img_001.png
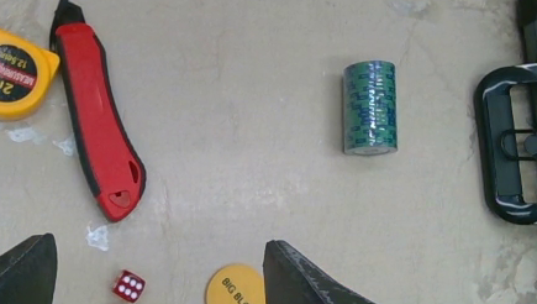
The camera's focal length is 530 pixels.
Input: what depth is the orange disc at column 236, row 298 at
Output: Around 15 inches
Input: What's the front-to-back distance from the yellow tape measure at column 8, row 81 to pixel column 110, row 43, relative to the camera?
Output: Around 2 inches
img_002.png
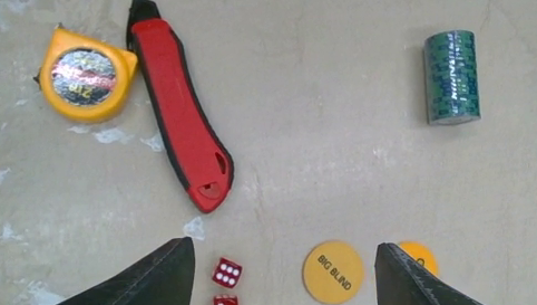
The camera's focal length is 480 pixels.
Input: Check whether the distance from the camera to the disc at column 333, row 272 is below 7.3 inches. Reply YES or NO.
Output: NO
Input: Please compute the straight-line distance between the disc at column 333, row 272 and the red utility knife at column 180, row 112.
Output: Around 6 inches
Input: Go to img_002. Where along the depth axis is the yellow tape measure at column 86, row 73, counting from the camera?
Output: Around 13 inches
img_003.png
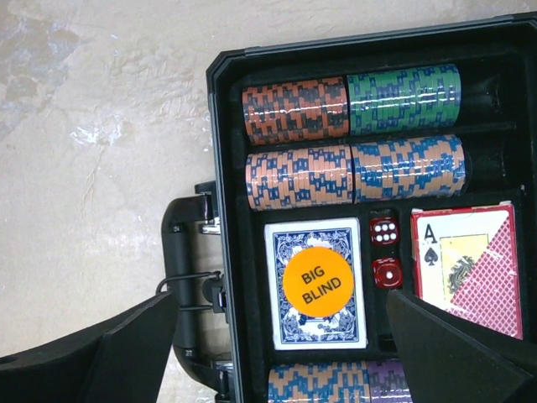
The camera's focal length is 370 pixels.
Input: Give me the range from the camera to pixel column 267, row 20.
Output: Around 11 inches
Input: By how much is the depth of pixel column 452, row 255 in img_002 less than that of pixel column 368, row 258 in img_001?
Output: 2 inches
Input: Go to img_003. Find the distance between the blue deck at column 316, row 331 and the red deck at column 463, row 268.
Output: Around 4 inches
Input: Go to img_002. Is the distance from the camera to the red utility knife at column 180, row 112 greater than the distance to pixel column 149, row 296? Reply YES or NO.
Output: YES
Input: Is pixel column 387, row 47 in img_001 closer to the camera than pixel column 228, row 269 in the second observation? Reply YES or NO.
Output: NO
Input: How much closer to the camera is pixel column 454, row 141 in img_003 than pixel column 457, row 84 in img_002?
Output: 6 inches
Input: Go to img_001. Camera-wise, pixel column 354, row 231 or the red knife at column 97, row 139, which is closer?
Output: The red knife at column 97, row 139
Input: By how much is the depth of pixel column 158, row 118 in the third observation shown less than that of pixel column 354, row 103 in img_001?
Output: 5 inches
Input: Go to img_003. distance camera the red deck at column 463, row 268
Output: Around 9 inches
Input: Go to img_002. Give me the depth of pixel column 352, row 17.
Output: Around 16 inches
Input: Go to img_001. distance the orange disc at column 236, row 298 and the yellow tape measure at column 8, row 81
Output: Around 9 inches
